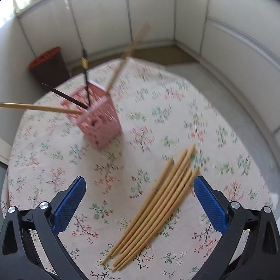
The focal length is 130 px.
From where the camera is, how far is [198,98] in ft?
1.02

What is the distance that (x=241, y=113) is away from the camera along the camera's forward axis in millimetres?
603

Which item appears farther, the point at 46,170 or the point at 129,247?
the point at 46,170

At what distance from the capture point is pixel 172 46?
1.02 m

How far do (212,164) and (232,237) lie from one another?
210mm

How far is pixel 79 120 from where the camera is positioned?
17.4cm

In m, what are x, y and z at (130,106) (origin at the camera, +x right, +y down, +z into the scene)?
(-0.023, -0.079, 0.308)

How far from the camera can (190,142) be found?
0.829ft

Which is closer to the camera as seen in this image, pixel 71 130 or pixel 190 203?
pixel 190 203

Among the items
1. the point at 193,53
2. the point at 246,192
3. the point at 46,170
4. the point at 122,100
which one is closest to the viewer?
the point at 246,192

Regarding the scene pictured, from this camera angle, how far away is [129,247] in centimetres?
16.4

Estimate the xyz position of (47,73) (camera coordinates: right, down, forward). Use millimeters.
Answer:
(-596, -429, 621)

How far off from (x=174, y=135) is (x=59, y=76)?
87.4 centimetres

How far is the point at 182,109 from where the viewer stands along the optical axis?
0.962ft

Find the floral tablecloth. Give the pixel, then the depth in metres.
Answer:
(162, 120), 0.282 metres

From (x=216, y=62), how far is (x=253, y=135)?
51.5 centimetres

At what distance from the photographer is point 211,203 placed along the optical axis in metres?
0.07

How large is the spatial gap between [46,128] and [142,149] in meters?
0.27

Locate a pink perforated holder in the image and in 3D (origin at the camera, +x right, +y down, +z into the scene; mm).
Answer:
[97,120], at (-68, -31, 205)
